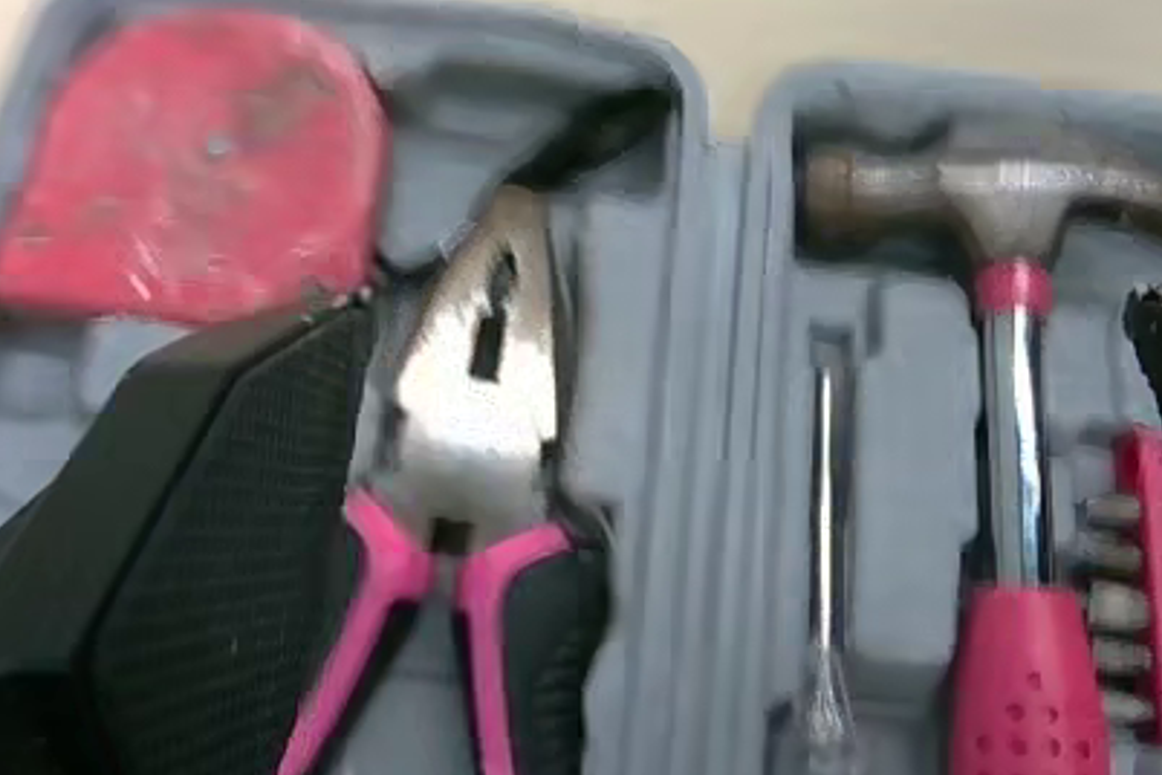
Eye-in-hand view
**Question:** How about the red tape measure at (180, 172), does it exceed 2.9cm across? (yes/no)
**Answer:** yes

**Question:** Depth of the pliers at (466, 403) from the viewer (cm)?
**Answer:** around 17.6cm

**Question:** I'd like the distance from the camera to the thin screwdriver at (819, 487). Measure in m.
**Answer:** around 0.176m

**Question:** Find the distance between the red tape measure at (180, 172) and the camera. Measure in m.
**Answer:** around 0.189m

